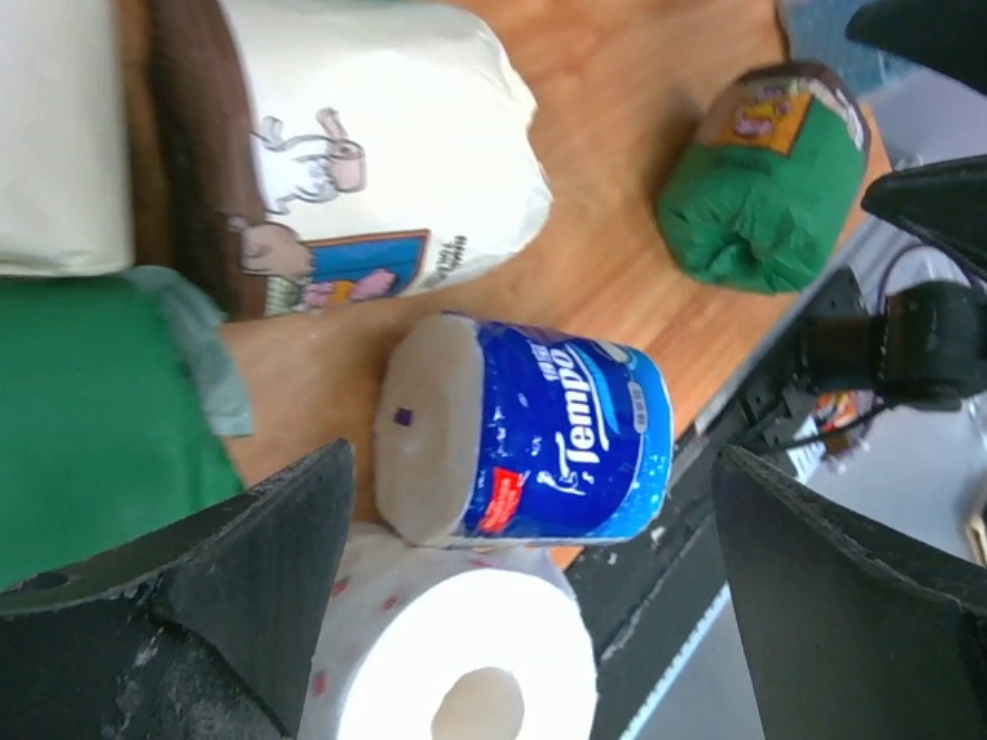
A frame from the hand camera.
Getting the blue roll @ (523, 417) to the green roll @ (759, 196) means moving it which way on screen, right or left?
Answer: right
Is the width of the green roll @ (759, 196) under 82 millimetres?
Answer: no
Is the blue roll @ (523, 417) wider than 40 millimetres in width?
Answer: yes
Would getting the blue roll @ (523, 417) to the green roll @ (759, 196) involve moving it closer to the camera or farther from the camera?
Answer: farther
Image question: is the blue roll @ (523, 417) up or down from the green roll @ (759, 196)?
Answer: down
